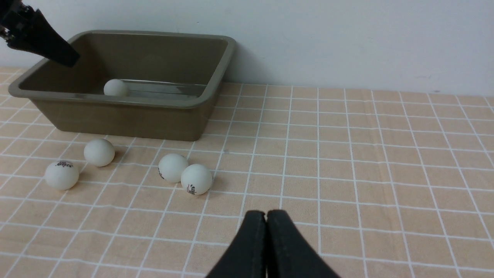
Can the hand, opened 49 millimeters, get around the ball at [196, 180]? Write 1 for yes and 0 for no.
1
